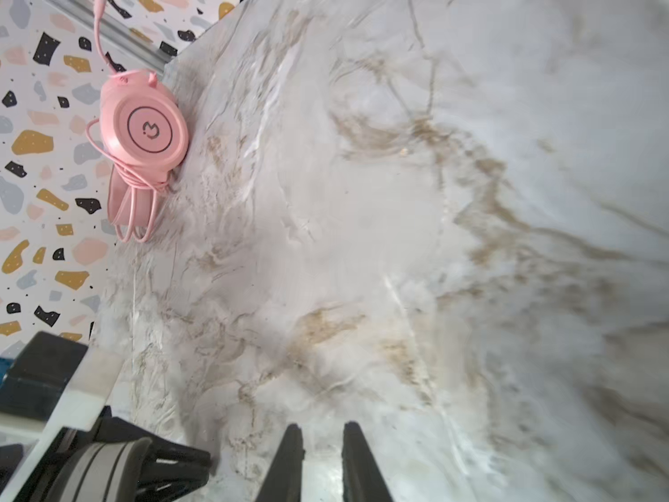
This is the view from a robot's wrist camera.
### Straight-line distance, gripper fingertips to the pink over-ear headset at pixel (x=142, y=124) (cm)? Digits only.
41.9

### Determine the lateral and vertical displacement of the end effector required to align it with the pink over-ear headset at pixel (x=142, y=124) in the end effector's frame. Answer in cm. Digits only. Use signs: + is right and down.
(-21.9, -6.5)

